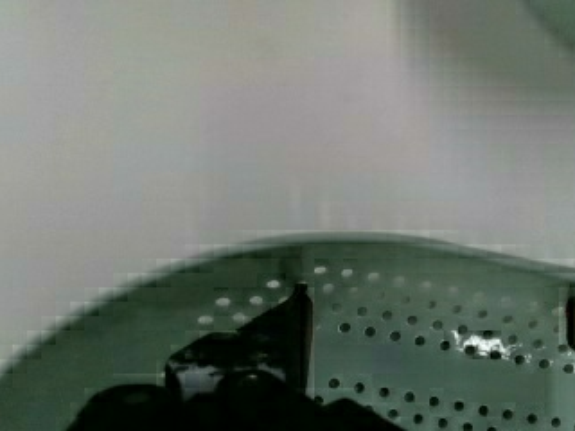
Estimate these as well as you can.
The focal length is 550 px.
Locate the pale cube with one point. No pale cube in view.
Where along the depth axis is the spot at <521, 207>, counting from the camera, in cm? Just the number. 18.8
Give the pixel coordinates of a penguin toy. No penguin toy in this image.
Compute the depth of the spot at <270, 74> in camera coordinates. (in cm) Just the number. 19.3
